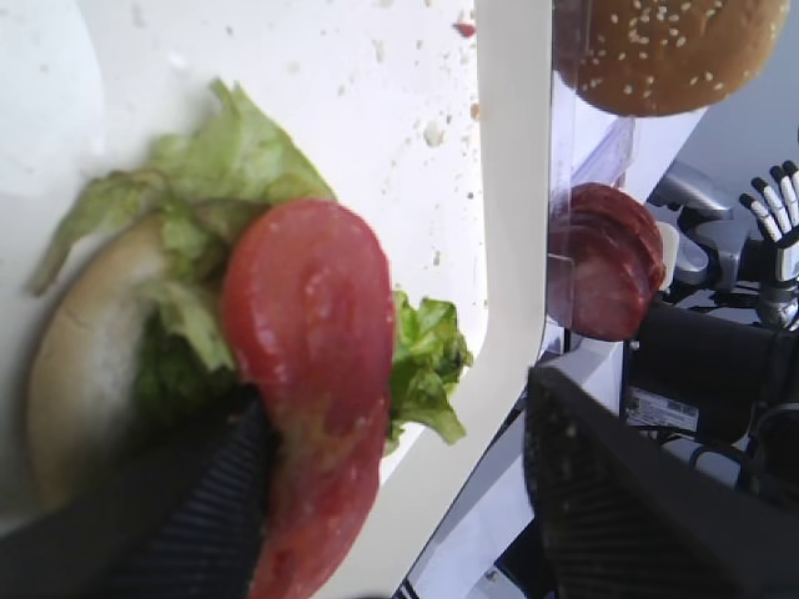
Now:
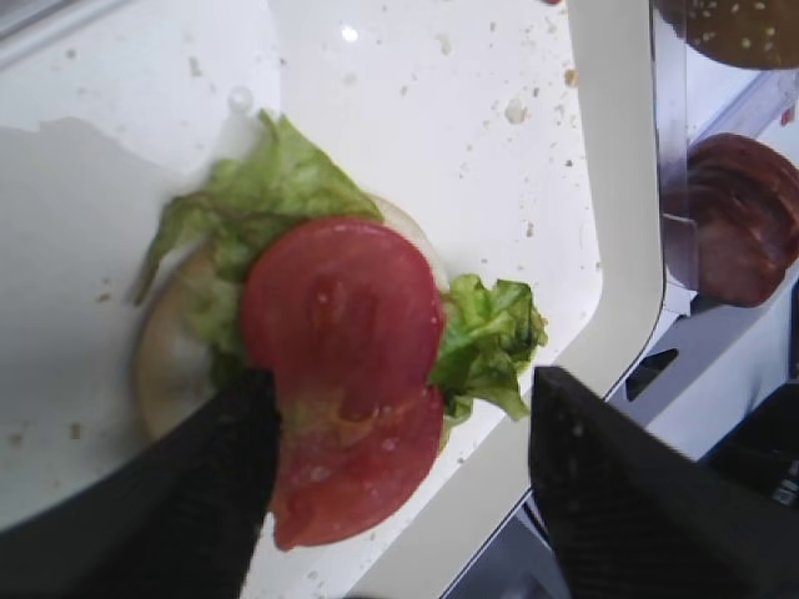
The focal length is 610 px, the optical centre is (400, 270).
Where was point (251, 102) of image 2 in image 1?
[193, 70]
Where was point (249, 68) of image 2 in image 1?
[195, 29]
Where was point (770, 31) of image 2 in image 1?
[650, 80]
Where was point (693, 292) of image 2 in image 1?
[563, 330]
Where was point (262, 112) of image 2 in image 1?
[217, 80]
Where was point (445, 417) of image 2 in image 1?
[386, 442]
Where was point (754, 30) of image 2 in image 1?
[636, 78]
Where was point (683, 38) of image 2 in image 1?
[573, 83]
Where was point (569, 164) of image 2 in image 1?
[470, 196]
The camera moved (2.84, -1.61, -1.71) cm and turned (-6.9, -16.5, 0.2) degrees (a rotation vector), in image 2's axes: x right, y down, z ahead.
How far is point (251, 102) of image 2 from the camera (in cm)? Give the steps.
In image 1: (193, 70)
Lens distortion: small
Without the rotation = (193, 70) rotated by (6.9, 16.5, -0.2) degrees = (370, -1)
Parallax in x = 370 - 251 = 119 px
Pixels from centre = 370 - 400 = -30 px
Depth = (focal length * move right - pixels from centre * move ahead) / parallax = (610 * 2.84 - (-30) * (-1.71)) / 119 = (1732.4 - 51.3) / 119 = 1681.1 / 119 = 14.1 cm
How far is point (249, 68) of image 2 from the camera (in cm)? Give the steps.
In image 1: (195, 29)
Lens distortion: small
Without the rotation = (195, 29) rotated by (6.9, 16.5, -0.2) degrees = (371, -45)
Parallax in x = 371 - 249 = 122 px
Pixels from centre = 371 - 400 = -29 px
Depth = (focal length * move right - pixels from centre * move ahead) / parallax = (610 * 2.84 - (-29) * (-1.71)) / 122 = (1732.4 - 49.59) / 122 = 1682.81 / 122 = 13.8 cm
